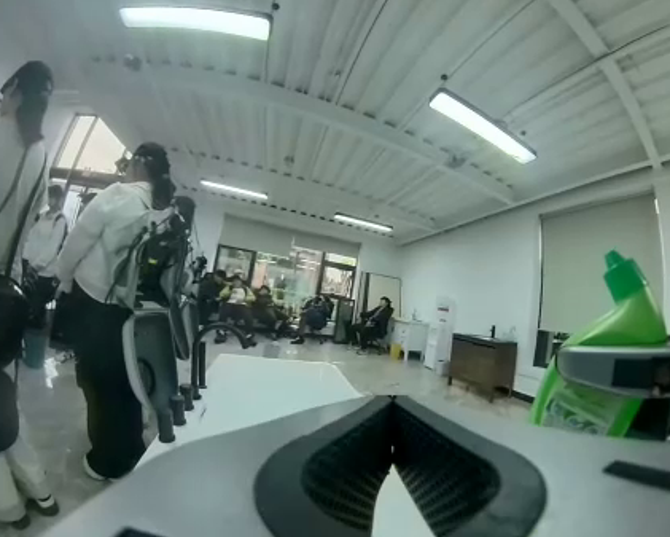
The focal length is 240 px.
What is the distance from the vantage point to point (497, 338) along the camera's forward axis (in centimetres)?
280.2

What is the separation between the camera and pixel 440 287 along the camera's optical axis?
14.574 ft

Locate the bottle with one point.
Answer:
(626,317)

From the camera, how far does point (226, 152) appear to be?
358.3 centimetres

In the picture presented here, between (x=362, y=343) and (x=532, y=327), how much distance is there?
322.4 centimetres

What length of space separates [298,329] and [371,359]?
1.668m

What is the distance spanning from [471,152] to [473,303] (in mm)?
2424

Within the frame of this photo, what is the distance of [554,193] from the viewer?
216.7cm

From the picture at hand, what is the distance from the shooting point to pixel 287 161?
3623 mm

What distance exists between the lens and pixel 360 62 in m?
1.678

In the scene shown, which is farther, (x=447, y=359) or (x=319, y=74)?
(x=447, y=359)

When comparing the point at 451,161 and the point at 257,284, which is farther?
the point at 257,284

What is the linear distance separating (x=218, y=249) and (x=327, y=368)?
169.93 inches

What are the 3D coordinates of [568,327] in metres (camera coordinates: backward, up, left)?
(-2.002, -0.721, -2.776)

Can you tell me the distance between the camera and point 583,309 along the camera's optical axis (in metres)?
1.866

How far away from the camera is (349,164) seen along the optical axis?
11.083 ft

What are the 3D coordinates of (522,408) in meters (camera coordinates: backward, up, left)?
(-2.011, -1.677, -2.121)
